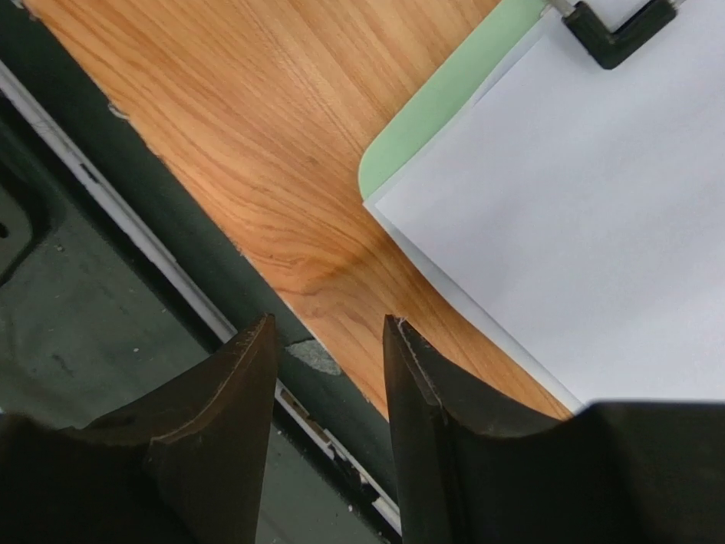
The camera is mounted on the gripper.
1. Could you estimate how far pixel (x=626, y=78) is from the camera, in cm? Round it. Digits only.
12
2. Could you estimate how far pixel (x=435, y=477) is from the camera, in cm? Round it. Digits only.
7
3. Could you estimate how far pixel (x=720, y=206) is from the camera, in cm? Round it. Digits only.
13
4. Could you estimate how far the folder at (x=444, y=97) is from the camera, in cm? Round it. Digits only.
13
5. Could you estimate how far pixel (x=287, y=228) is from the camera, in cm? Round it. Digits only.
15
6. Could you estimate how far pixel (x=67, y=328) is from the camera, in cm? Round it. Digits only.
19
